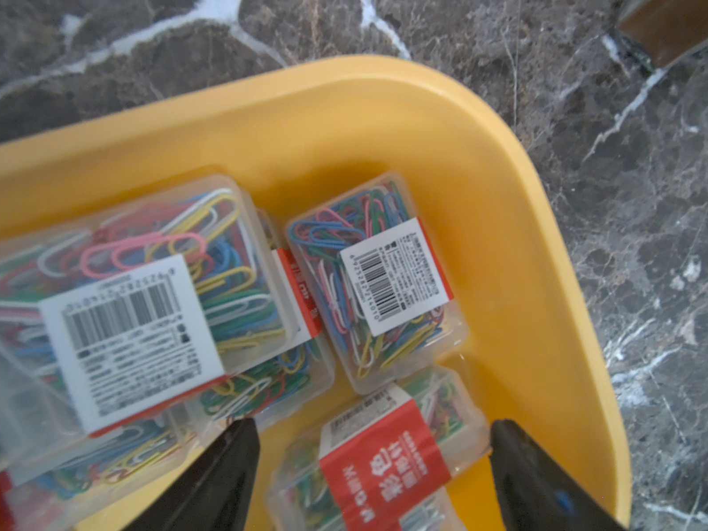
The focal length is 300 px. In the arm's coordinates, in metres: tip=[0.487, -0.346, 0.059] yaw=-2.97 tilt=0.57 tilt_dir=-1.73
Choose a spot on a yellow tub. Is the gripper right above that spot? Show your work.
Yellow tub: at (306, 129)
Where the gripper would land: (372, 433)
Gap right in the picture ≈ -0.020 m
Gap up in the picture ≈ 0.087 m
Picture right, in the arm's axes = (cos(yaw), sin(yaw)) = (cos(-2.97), sin(-2.97)) = (-0.985, -0.171)
Picture up, in the arm's axes = (-sin(yaw), cos(yaw)) = (0.171, -0.985)
Move = gap right · picture right + gap up · picture up = -0.020 · (-0.985, -0.171) + 0.087 · (0.171, -0.985) = (0.035, -0.082) m
Target = tip + move = (0.487, -0.346) + (0.035, -0.082) = (0.522, -0.428) m
Distance to move = √(0.035² + (-0.082)²) = 0.089 m
Lined up (within 0.02 m)? 0.089 ≥ 0.02, so no
